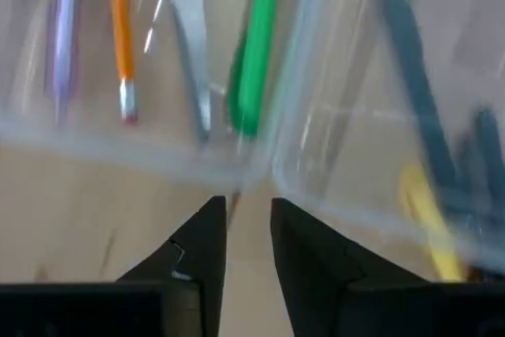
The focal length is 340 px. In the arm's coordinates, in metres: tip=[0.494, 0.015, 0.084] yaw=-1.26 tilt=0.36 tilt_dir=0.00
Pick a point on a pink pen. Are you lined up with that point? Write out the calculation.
Pink pen: at (66, 34)
Going straight down, the gripper lands at: (224, 189)
Error right in the picture ≈ -0.076 m
Error up in the picture ≈ 0.075 m
Picture right, in the arm's axes = (cos(yaw), sin(yaw)) = (cos(-1.26), sin(-1.26)) = (0.306, -0.952)
Picture up, in the arm's axes = (-sin(yaw), cos(yaw)) = (0.952, 0.306)
Move = error right * picture right + error up * picture up = -0.076 * (0.306, -0.952) + 0.075 * (0.952, 0.306) = (0.048, 0.095) m
New position = tip + move = (0.494, 0.015) + (0.048, 0.095) = (0.542, 0.110) m
Length of the move = sqrt(0.048^2 + 0.095^2) = 0.106 m
Lined up (within 0.02 m)? 0.106 >= 0.02, so no
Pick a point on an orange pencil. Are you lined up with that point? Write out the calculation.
Orange pencil: at (121, 38)
Going straight down, the gripper lands at: (224, 189)
Error right in the picture ≈ -0.050 m
Error up in the picture ≈ 0.071 m
Picture right, in the arm's axes = (cos(yaw), sin(yaw)) = (cos(-1.26), sin(-1.26)) = (0.306, -0.952)
Picture up, in the arm's axes = (-sin(yaw), cos(yaw)) = (0.952, 0.306)
Move = error right * picture right + error up * picture up = -0.050 * (0.306, -0.952) + 0.071 * (0.952, 0.306) = (0.052, 0.069) m
New position = tip + move = (0.494, 0.015) + (0.052, 0.069) = (0.546, 0.084) m
Length of the move = sqrt(0.052^2 + 0.069^2) = 0.086 m
Lined up (within 0.02 m)? 0.086 >= 0.02, so no
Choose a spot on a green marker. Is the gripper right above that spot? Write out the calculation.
Green marker: at (249, 66)
Going straight down, the gripper lands at: (224, 189)
Error right in the picture ≈ 0.009 m
Error up in the picture ≈ 0.058 m
Picture right, in the arm's axes = (cos(yaw), sin(yaw)) = (cos(-1.26), sin(-1.26)) = (0.306, -0.952)
Picture up, in the arm's axes = (-sin(yaw), cos(yaw)) = (0.952, 0.306)
Move = error right * picture right + error up * picture up = 0.009 * (0.306, -0.952) + 0.058 * (0.952, 0.306) = (0.058, 0.009) m
New position = tip + move = (0.494, 0.015) + (0.058, 0.009) = (0.552, 0.024) m
Length of the move = sqrt(0.058^2 + 0.009^2) = 0.059 m
Lined up (within 0.02 m)? 0.059 >= 0.02, so no
